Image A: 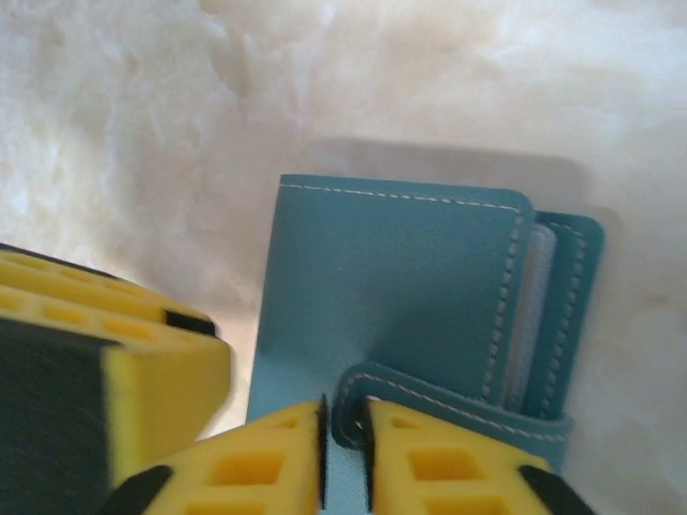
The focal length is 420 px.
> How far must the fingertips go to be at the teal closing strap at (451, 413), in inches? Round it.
1 inch
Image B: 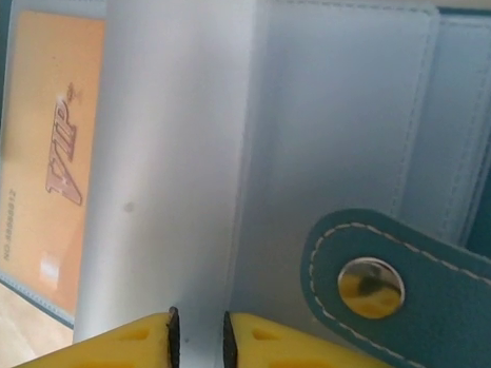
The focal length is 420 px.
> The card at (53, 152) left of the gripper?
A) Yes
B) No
A
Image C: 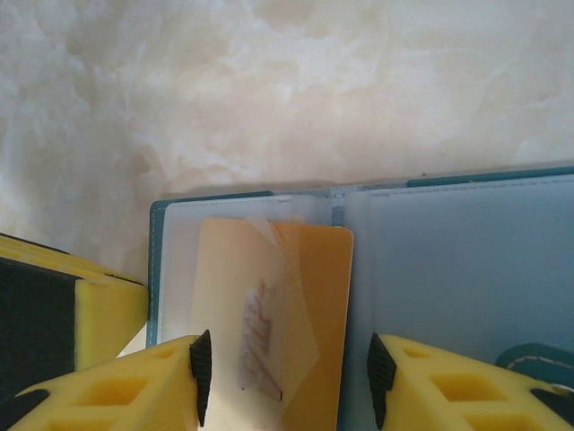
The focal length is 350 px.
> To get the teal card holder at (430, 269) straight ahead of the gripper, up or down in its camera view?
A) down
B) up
B
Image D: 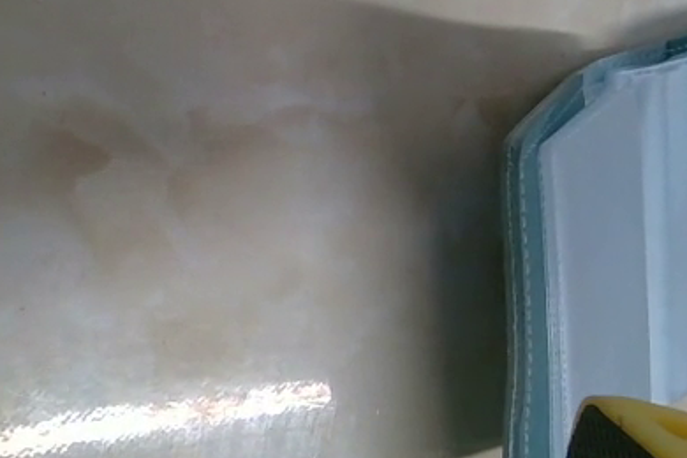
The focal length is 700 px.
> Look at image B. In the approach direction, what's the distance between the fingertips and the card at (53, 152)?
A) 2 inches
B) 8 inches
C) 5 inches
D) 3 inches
A
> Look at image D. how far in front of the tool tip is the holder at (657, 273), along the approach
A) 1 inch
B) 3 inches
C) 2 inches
B
